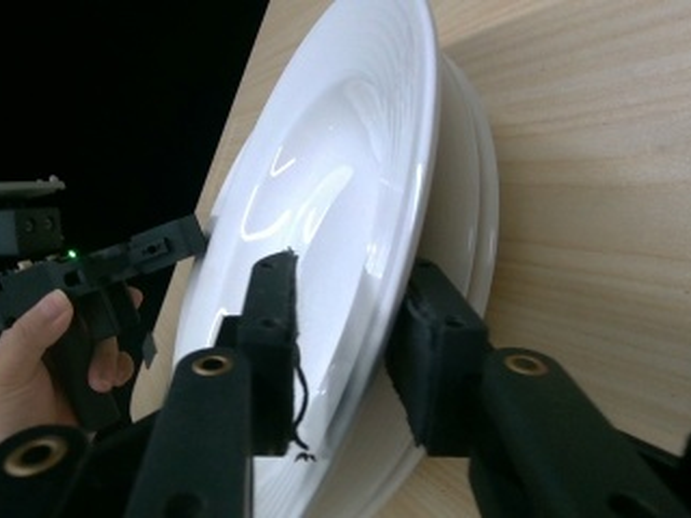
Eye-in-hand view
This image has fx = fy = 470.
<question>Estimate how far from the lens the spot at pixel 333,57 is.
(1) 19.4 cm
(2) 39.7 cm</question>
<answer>1</answer>
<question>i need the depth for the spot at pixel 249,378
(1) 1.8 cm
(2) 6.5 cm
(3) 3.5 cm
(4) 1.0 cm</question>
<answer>2</answer>
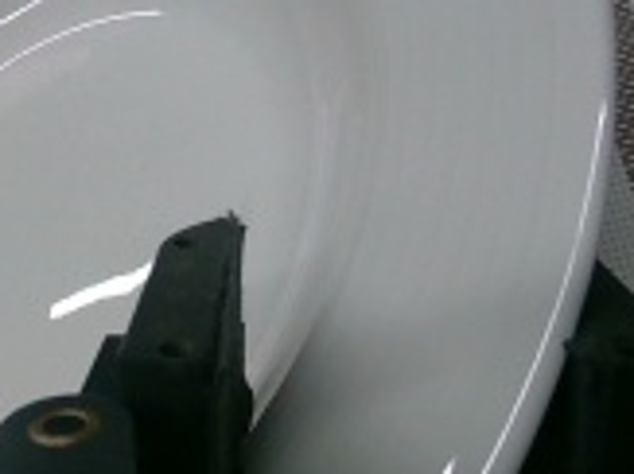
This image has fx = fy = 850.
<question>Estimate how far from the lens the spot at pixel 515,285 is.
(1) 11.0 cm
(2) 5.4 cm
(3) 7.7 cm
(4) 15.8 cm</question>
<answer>3</answer>
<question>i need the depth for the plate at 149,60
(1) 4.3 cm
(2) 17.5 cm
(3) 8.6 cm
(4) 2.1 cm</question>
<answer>2</answer>
